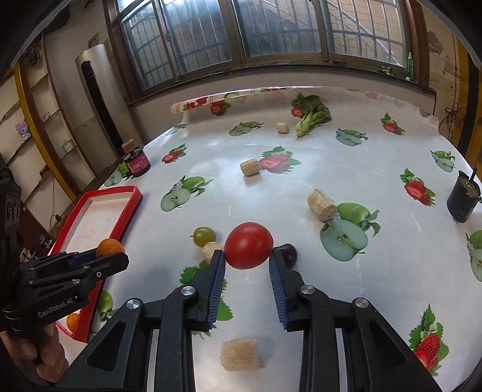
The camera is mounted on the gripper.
closest between the red tomato located at x=248, y=245 and the orange located at x=107, y=247	the red tomato
the red tomato located at x=248, y=245 est. width	3.1 cm
estimated 3D distance, the orange located at x=107, y=247 to the red tomato located at x=248, y=245	14.7 cm
